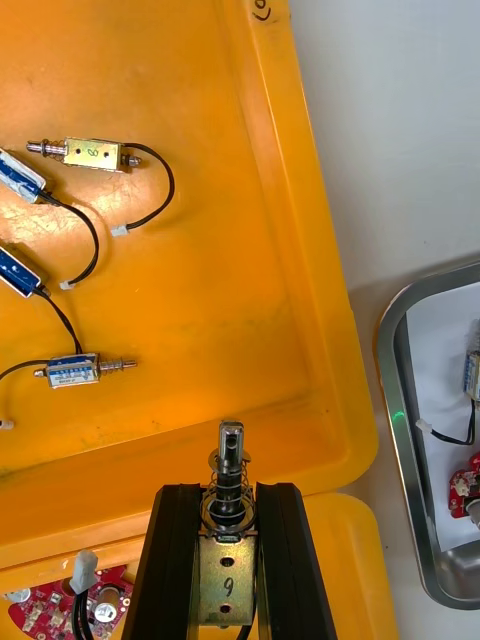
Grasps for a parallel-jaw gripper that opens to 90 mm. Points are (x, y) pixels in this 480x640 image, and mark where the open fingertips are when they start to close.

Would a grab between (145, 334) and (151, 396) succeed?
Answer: No

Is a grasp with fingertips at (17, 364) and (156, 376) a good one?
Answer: Yes

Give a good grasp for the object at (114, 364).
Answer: [[84, 337], [92, 391]]

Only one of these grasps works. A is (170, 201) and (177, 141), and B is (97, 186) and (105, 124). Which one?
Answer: B

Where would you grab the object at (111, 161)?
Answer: [[103, 121], [103, 192]]

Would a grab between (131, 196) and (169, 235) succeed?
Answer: Yes

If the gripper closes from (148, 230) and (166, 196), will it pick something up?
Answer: No

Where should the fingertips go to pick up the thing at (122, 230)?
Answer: [[140, 194], [172, 233]]

